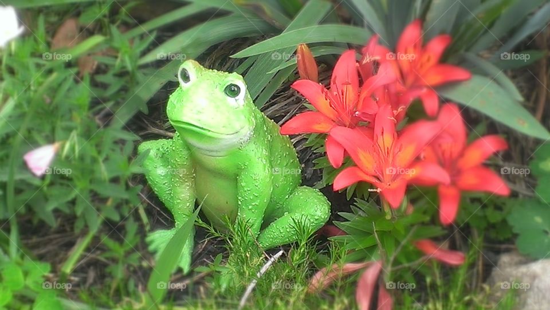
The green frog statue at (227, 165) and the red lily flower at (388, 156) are 17.4 cm apart.
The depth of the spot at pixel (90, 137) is 112.3 cm.
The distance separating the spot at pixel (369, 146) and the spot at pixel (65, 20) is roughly 45.2 cm.
